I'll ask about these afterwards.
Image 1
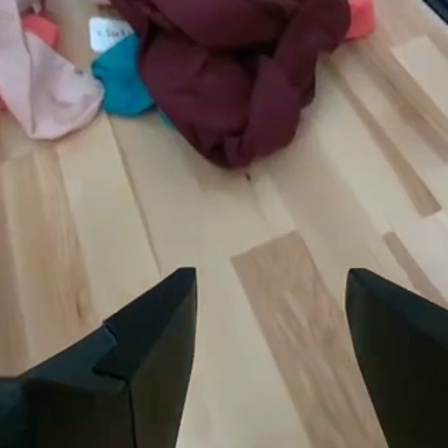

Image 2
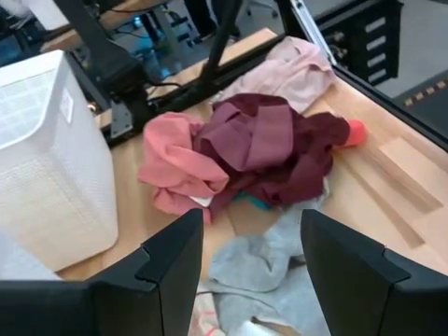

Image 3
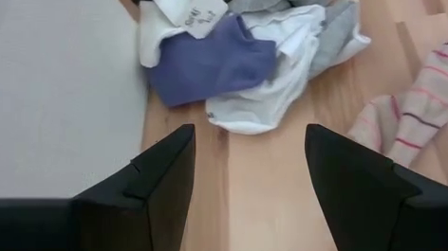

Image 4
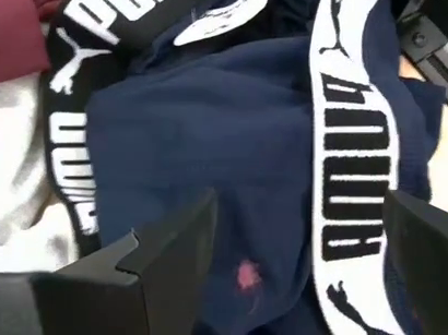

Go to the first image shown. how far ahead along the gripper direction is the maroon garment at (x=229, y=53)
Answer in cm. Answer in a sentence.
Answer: Counting only the direction the gripper points, the maroon garment at (x=229, y=53) is ahead of the jaw tips by 25.9 cm.
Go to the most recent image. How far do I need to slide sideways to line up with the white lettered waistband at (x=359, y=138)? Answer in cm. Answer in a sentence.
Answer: Taken left-right from the claw, the white lettered waistband at (x=359, y=138) is located 2.3 cm to the right.
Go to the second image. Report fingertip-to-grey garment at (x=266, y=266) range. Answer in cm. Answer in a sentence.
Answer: Measured from the fingertips, the grey garment at (x=266, y=266) is 21.1 cm away.
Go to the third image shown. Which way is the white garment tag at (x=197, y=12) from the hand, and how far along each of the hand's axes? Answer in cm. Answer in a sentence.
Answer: The fingertips will meet the white garment tag at (x=197, y=12) after a gripper-frame move of 3.6 cm to the left, 1.9 cm up and 24.3 cm forward.
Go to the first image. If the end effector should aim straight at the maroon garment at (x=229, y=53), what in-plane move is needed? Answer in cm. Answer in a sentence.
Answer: To face the maroon garment at (x=229, y=53) head-on, the hand should translate 1.4 cm to the left and 5.1 cm up.
